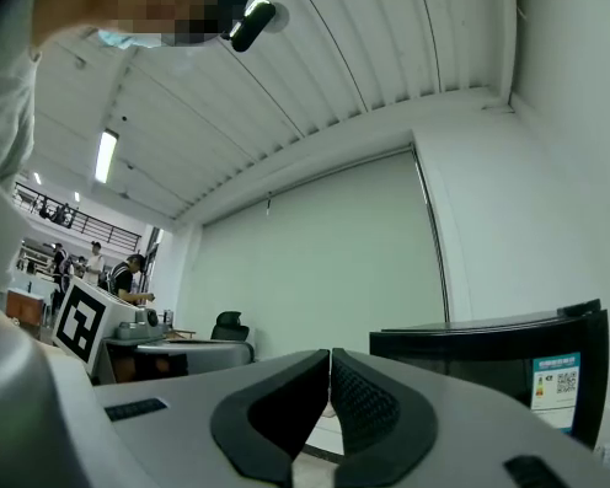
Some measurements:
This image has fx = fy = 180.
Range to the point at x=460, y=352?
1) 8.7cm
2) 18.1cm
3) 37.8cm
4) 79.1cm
2)
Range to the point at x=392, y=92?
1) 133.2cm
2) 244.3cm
1)
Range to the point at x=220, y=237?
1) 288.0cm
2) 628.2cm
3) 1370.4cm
1)
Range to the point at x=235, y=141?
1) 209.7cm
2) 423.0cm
1)
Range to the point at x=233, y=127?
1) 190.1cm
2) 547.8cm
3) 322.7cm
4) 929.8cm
1)
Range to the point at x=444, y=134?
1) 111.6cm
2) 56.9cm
1)
